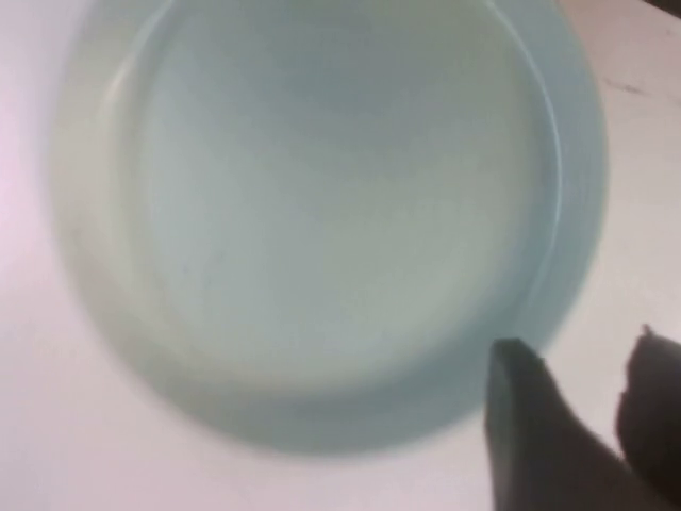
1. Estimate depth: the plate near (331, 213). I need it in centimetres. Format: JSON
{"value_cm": 23.6}
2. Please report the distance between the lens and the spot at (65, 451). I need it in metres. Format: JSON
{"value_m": 0.290}
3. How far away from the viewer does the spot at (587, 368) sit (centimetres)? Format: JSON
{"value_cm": 21.1}
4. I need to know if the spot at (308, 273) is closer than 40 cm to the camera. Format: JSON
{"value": true}
